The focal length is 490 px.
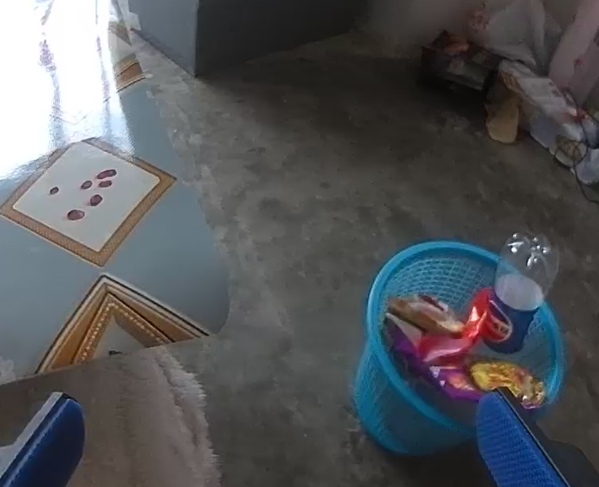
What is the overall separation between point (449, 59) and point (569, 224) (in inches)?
20.38

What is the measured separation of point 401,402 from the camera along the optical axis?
491mm

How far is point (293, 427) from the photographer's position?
63.9 cm

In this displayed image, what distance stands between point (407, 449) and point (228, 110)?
0.784 m

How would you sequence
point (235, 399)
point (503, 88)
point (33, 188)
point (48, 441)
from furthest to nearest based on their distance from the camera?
1. point (503, 88)
2. point (235, 399)
3. point (33, 188)
4. point (48, 441)

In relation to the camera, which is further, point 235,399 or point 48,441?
point 235,399

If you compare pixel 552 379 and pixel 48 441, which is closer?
pixel 48 441

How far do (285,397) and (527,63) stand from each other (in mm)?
1195

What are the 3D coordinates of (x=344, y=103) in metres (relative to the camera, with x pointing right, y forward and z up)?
(0.108, 1.141, 0.336)

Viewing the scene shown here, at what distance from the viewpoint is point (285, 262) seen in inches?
32.03

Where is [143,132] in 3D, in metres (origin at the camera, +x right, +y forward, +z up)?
(-0.087, 0.262, 0.063)

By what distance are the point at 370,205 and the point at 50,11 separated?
0.693m

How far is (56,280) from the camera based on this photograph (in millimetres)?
191

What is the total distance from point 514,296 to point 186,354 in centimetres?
44.9

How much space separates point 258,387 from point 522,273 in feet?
1.265

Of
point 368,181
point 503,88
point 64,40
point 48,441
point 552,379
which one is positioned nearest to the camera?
point 48,441

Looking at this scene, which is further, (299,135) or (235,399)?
(299,135)

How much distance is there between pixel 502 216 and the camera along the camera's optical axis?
983 mm

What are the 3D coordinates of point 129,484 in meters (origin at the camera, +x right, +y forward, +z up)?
(-0.080, 0.203, -0.114)

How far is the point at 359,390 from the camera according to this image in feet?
2.145

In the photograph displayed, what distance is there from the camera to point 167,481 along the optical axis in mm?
214

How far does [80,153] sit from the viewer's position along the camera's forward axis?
0.241m

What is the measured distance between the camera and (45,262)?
195mm
